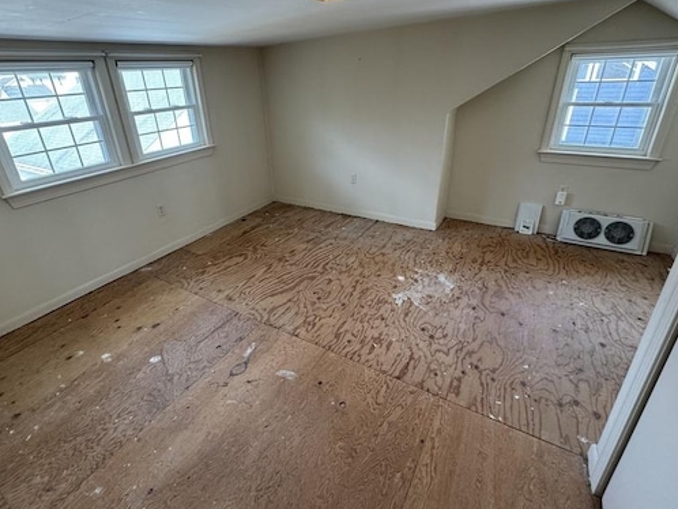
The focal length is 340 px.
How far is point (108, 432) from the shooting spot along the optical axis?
1774 mm

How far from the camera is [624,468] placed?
1392 mm

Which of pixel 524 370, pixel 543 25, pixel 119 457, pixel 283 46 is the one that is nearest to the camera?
pixel 119 457

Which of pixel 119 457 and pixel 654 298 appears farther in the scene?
pixel 654 298

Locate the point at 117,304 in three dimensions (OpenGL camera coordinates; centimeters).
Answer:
(-182, -39, -272)

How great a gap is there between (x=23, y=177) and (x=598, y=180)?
4.91 m

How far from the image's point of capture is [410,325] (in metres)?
2.52

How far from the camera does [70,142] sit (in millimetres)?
2518

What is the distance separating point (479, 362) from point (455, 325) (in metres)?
0.34

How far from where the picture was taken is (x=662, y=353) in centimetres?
124

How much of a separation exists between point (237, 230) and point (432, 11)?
9.38 ft

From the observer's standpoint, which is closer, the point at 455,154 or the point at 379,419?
the point at 379,419

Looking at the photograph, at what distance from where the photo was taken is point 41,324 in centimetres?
250

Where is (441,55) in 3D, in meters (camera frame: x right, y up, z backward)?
(0.96, 1.89, -3.15)

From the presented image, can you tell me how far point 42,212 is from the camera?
245cm

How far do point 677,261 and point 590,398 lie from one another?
115 centimetres

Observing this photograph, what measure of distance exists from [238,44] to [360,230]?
2426 millimetres

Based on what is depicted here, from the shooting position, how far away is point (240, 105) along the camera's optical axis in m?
3.87

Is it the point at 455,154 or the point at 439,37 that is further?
the point at 455,154

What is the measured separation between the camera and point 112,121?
2.72m

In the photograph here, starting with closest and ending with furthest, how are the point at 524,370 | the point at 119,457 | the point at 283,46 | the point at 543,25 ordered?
1. the point at 119,457
2. the point at 524,370
3. the point at 543,25
4. the point at 283,46

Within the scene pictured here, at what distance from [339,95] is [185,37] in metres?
1.75

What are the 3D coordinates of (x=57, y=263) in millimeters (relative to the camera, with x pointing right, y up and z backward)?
(-2276, -62, -2621)
